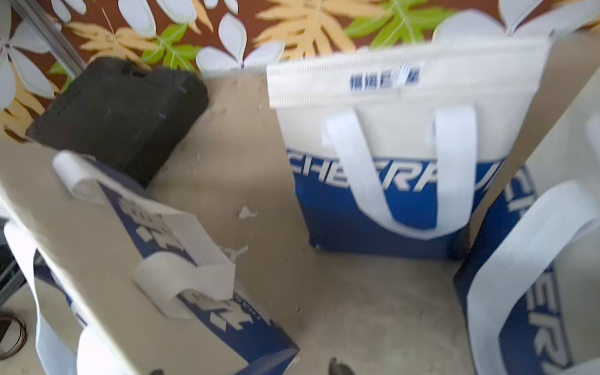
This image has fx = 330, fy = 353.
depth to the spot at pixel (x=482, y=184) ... 0.30 metres.
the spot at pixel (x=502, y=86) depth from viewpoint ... 0.26 metres.
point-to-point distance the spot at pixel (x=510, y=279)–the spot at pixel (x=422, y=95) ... 0.13 metres.
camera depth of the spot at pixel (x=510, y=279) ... 0.23 metres.
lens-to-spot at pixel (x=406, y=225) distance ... 0.35 metres.
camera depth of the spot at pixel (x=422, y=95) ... 0.27 metres.
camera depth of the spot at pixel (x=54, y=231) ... 0.15 metres.
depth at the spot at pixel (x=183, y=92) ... 0.62 metres.
